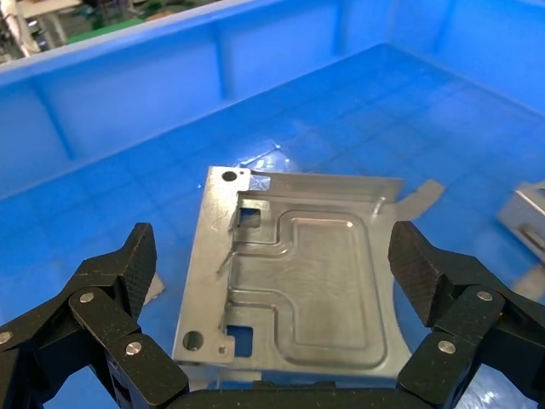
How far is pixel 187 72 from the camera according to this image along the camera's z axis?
39.6 cm

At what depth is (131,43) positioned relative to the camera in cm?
33.8

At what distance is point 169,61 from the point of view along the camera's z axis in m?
0.375

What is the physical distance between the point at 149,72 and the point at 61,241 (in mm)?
186

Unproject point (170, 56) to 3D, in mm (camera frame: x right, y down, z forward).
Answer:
(-104, -151, 373)

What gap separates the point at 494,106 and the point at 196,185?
0.376m

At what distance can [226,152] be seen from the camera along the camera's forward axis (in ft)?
1.326

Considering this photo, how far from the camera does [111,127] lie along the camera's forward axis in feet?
1.230

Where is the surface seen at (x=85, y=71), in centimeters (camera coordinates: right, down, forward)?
(-17.2, -12.2, 32.8)

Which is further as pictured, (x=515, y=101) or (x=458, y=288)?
(x=515, y=101)

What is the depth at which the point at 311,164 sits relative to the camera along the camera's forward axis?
1.291 feet

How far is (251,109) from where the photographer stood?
46.3 centimetres

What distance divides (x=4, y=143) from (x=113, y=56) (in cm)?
12.7

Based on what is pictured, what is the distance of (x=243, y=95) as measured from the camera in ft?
1.545

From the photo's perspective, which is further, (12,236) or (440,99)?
(440,99)

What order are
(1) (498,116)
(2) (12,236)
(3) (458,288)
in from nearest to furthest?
(3) (458,288) → (2) (12,236) → (1) (498,116)

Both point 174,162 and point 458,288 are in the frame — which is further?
point 174,162

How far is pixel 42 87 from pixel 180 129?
5.99 inches

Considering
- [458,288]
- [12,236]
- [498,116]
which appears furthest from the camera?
[498,116]

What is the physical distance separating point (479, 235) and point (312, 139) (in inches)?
7.48

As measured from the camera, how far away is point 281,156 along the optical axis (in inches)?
15.79

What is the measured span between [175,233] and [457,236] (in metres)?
0.245

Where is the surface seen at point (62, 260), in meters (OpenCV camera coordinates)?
(-0.177, 0.047, 0.299)
